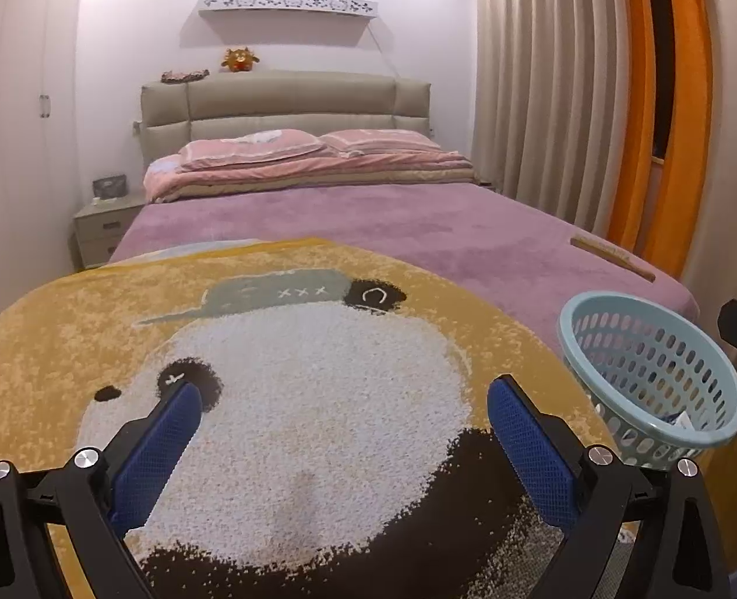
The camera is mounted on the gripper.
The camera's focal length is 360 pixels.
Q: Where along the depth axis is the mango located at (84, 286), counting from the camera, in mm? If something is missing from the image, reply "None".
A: None
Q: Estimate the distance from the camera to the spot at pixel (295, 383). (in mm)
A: approximately 224 mm
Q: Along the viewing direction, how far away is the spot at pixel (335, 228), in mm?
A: approximately 1070 mm
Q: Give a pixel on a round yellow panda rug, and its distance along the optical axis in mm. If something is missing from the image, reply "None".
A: (286, 391), 218 mm
